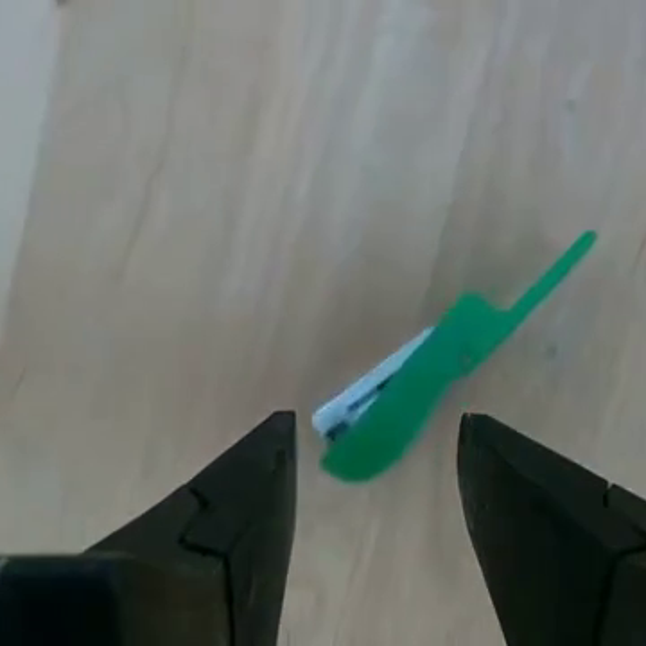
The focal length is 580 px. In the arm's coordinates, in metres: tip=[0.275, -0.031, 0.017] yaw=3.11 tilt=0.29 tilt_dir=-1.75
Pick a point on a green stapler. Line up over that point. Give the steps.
Green stapler: at (433, 374)
Spot straight below the gripper: (364, 412)
Offset right in the picture: about 0.015 m
Offset up in the picture: about 0.008 m
Picture right, in the arm's axes = (cos(yaw), sin(yaw)) = (cos(3.11), sin(3.11)) = (-1.000, 0.032)
Picture up, in the arm's axes = (-sin(yaw), cos(yaw)) = (-0.032, -1.000)
Move = offset right * picture right + offset up * picture up = 0.015 * (-1.000, 0.032) + 0.008 * (-0.032, -1.000) = (-0.015, -0.008) m
Goal = tip + move = (0.275, -0.031) + (-0.015, -0.008) = (0.260, -0.039) m
Distance to move = sqrt((-0.015)^2 + (-0.008)^2) = 0.017 m
Lined up to begin with (within 0.02 m)? 0.017 < 0.02, so yes
